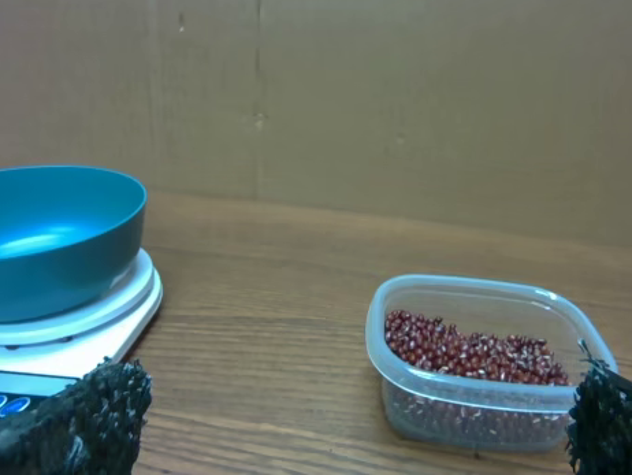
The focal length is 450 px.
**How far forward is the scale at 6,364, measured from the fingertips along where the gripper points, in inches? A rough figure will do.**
6 inches

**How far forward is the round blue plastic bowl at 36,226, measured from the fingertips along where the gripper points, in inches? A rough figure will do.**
11 inches

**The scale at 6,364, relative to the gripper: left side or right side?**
Left

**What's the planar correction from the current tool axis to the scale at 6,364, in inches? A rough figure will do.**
Left by 9 inches, down by 5 inches

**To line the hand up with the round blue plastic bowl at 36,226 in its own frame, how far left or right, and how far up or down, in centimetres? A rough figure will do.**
Left by 30 centimetres, down by 10 centimetres

